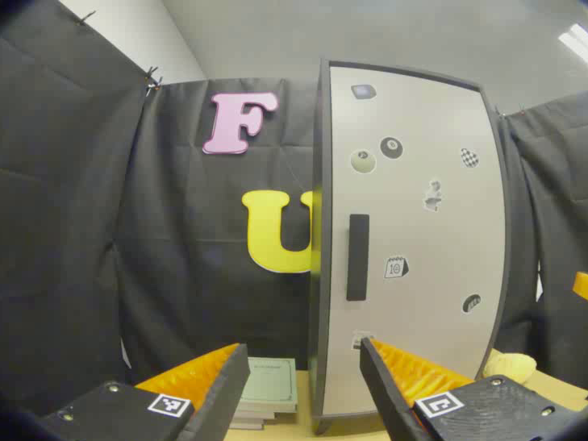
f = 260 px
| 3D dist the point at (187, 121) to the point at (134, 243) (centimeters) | 66.3 |
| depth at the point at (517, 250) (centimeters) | 89.8 |
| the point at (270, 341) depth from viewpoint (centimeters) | 93.6 |
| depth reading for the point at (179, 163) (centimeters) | 100.8 |
